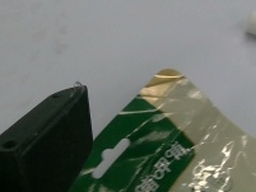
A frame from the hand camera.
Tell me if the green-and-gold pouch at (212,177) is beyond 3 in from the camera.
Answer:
yes
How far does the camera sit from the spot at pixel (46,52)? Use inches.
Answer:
approx. 10 in
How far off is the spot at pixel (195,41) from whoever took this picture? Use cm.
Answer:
approx. 22 cm
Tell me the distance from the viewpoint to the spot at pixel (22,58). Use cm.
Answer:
approx. 25 cm
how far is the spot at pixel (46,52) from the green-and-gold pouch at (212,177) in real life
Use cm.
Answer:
approx. 17 cm
